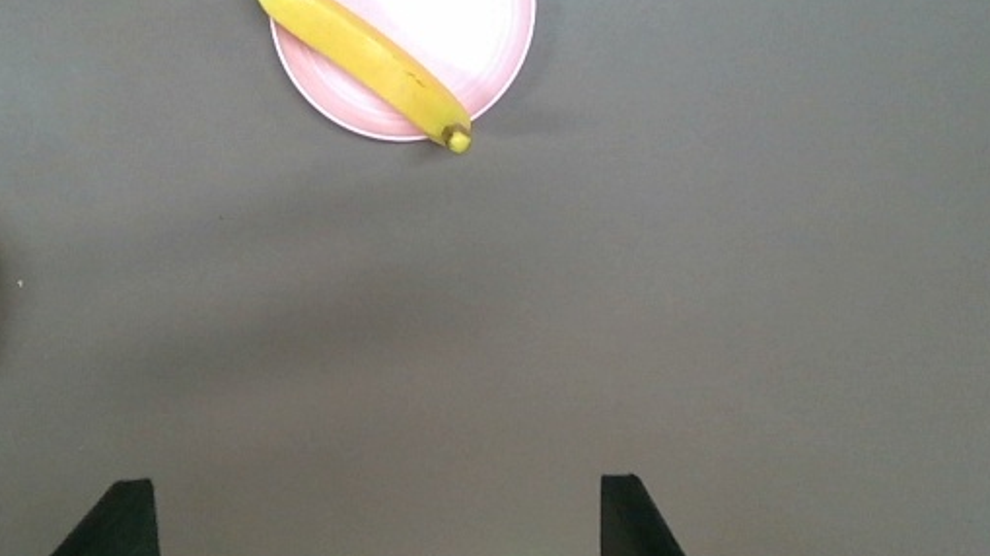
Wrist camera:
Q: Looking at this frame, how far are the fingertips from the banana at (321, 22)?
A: 16.7 inches, roughly.
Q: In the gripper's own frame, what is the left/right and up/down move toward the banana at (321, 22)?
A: It's 2.4 inches to the left and 6.0 inches up.
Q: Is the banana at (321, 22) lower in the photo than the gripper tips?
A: No.
